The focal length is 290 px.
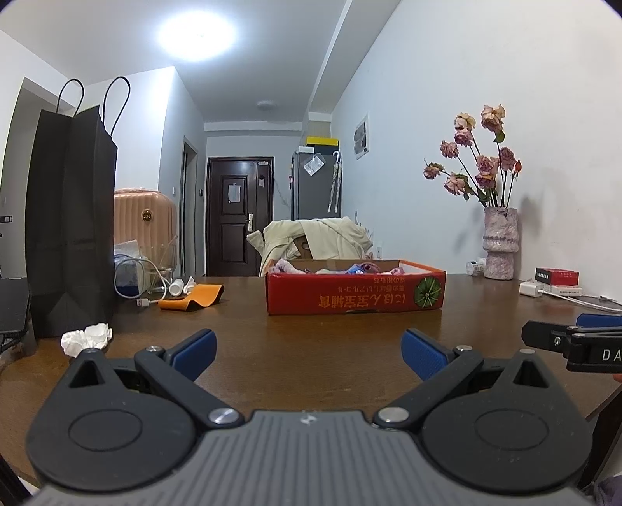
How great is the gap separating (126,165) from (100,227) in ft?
9.161

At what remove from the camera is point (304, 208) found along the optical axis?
130.57 inches

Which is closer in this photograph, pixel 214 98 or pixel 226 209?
pixel 214 98

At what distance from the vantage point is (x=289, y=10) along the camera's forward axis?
1727 mm

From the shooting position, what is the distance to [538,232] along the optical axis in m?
0.721

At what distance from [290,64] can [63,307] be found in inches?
126.82

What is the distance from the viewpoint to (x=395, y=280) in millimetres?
490

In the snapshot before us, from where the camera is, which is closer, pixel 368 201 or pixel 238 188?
pixel 368 201

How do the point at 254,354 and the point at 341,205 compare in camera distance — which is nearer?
the point at 254,354

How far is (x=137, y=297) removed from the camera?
535 mm

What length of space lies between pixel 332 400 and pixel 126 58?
135.72 inches

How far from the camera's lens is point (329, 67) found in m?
2.523

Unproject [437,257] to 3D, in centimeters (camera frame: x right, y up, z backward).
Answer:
(65.1, 1.4, -138.1)

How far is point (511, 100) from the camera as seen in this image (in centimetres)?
74.7

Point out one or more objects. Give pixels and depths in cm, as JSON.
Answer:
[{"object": "red box", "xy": [356, 294], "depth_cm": 48.6}, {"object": "desk", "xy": [311, 334], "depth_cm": 39.2}]

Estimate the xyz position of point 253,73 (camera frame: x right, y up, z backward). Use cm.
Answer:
(-65.8, 215.3, -282.4)

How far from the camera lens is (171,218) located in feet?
2.308

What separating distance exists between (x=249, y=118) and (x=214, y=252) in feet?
7.606
